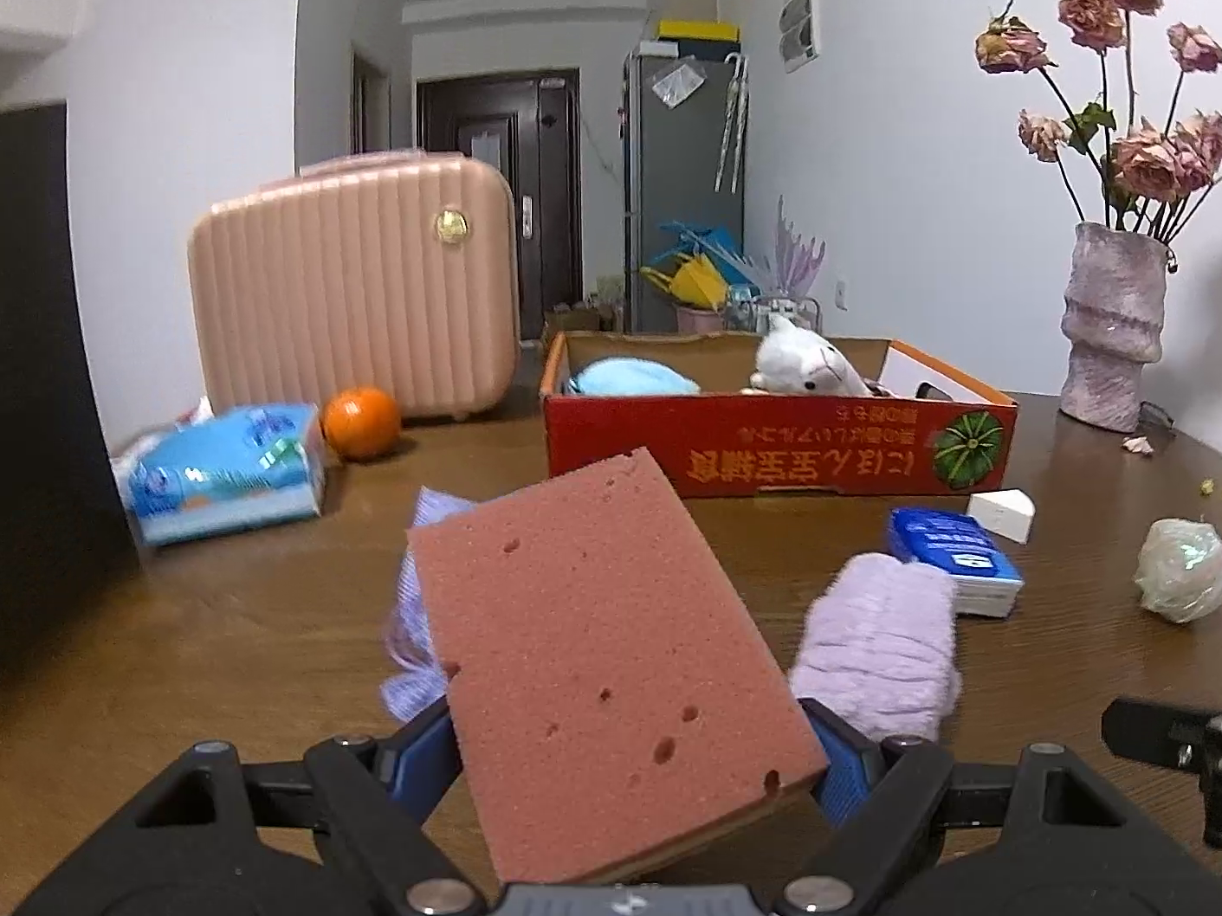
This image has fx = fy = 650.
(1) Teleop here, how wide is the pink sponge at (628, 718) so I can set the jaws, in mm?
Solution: 66 millimeters, roughly.
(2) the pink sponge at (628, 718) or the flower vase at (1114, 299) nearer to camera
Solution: The pink sponge is the nearer one.
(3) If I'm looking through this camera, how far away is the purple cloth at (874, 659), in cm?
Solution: Maybe 20.1 centimeters.
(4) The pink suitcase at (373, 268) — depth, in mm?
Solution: It's 475 millimeters away.
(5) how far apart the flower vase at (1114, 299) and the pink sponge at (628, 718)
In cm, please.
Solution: It's about 74.0 centimeters.
